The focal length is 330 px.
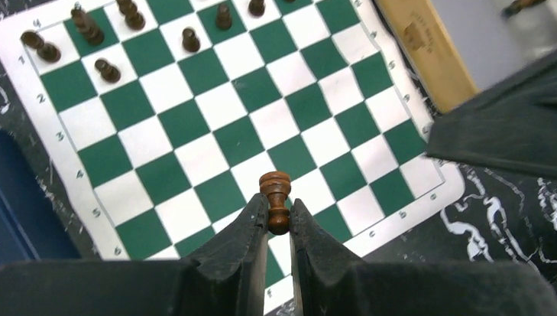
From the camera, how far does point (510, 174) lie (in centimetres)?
34.4

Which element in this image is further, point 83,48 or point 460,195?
point 460,195

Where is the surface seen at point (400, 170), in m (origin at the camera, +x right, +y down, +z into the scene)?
(0.121, 0.012, 0.325)

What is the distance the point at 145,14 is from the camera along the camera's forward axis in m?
0.308

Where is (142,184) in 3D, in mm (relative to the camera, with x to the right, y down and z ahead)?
(-119, 23, 290)

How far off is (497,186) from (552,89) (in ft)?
0.937

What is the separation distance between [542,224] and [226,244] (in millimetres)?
394

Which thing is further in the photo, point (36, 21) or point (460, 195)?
point (460, 195)

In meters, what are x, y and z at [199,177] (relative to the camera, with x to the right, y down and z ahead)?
(-0.071, 0.018, 0.297)

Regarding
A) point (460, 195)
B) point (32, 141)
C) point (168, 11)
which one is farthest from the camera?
point (460, 195)

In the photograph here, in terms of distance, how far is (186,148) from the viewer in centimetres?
29.8

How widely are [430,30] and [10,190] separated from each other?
1.192ft

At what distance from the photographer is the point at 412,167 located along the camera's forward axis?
0.327 meters

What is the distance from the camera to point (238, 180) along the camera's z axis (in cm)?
30.2

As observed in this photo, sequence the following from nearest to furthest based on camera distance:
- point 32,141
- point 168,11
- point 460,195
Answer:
1. point 32,141
2. point 168,11
3. point 460,195

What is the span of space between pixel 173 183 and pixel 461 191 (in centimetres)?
28.3

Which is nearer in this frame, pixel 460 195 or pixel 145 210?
pixel 145 210

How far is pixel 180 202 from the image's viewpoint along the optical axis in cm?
29.3

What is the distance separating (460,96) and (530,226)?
0.549 feet

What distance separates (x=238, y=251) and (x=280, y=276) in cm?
23.0

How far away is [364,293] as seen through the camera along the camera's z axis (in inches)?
1.28

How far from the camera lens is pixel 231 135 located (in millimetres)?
305

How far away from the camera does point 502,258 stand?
33.2 cm
